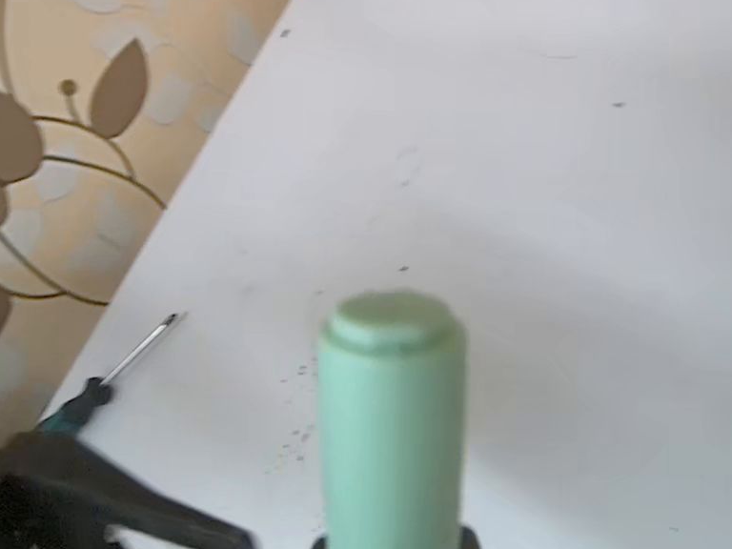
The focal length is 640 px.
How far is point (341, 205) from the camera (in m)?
0.559
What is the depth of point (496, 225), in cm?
45.5
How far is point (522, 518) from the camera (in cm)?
35.7
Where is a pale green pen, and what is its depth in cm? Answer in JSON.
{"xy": [393, 339], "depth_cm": 5.8}
